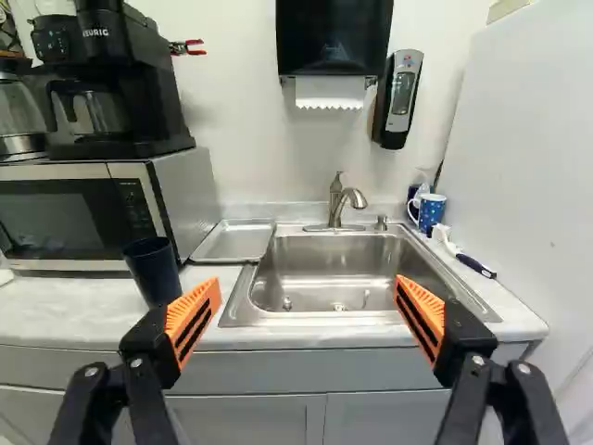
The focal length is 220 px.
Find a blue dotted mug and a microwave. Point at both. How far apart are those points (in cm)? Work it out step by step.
Blue dotted mug: pixel (433, 203), depth ≈ 81.1 cm
Microwave: pixel (70, 215), depth ≈ 54.2 cm
Difference across the image ≈ 105.7 cm
Depth difference = 81.1 - 54.2 = 26.9 cm
Distance = √(difference across the image² + depth difference²) = √(105.7² + 26.9²) = 109.1 cm
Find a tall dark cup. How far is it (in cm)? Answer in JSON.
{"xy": [149, 257], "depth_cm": 43.9}
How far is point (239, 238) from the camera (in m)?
0.838
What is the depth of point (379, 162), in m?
0.912
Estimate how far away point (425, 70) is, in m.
0.761
